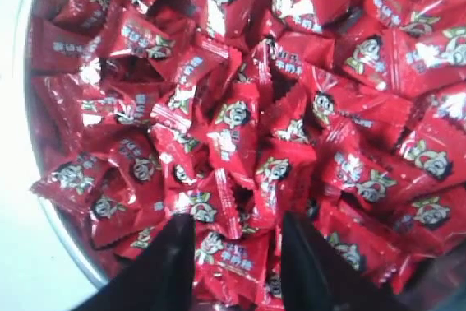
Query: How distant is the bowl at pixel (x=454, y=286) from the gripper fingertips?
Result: Something like 0.078 m.
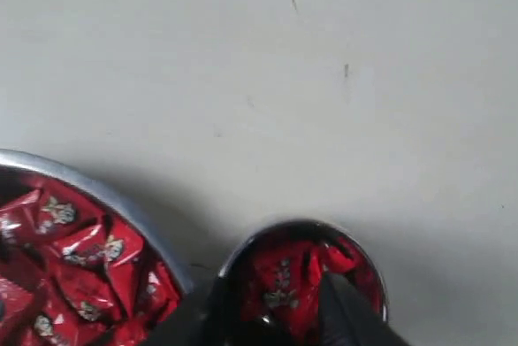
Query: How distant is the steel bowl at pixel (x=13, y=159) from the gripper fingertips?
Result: Something like 0.152 m.
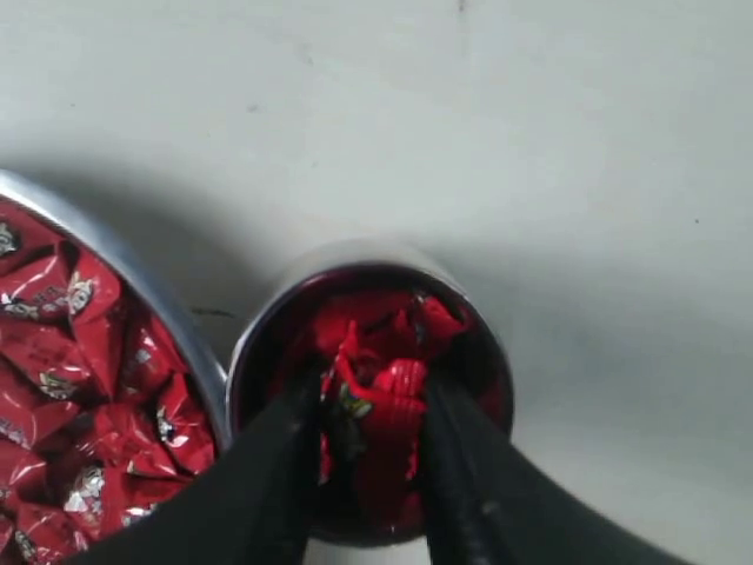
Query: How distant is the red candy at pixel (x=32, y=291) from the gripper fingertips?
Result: Something like 0.127 m.
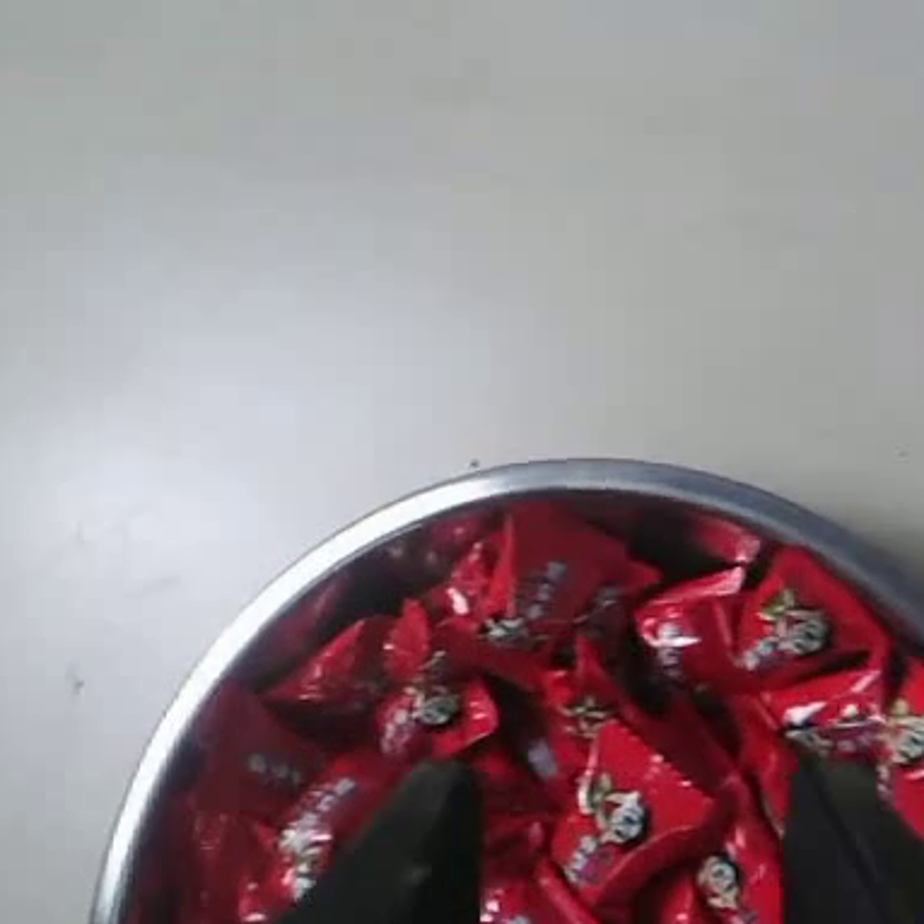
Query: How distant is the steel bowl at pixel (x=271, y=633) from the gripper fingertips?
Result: Something like 0.186 m.
